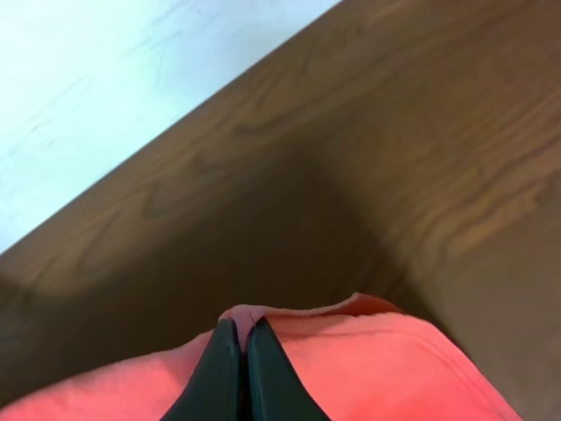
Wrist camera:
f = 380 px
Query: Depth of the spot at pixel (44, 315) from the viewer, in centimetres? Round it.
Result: 51
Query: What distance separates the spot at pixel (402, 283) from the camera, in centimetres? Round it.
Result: 42
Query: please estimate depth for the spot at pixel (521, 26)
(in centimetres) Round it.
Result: 45
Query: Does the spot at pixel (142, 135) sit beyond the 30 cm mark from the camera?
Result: Yep
